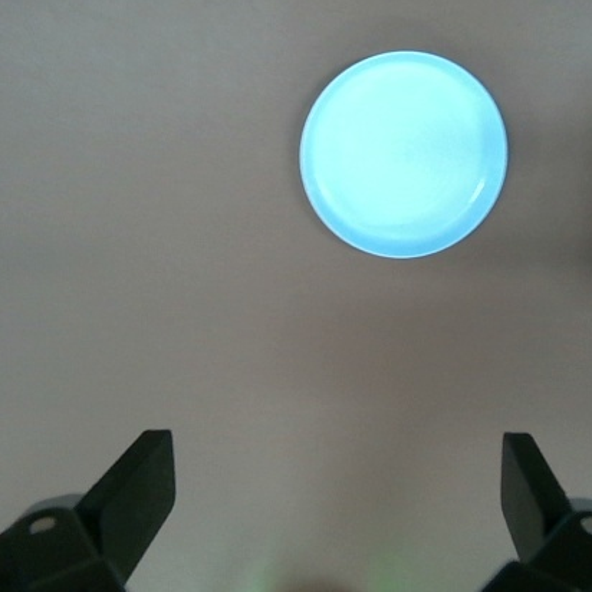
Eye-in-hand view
(1) In the wrist camera's image, what's the vertical gap between the blue plate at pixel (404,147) and the gripper's pointing direction? Answer in cm. Return JSON. Count up as positive.
Solution: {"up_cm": 12.9}
(2) Along the tool's pointing axis, how far past the tip is the blue plate? Answer in cm. Return JSON.
Solution: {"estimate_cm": 36.2}
(3) Looking at the gripper, is the blue plate off to its left or its right? Return JSON.
Solution: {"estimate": "right"}
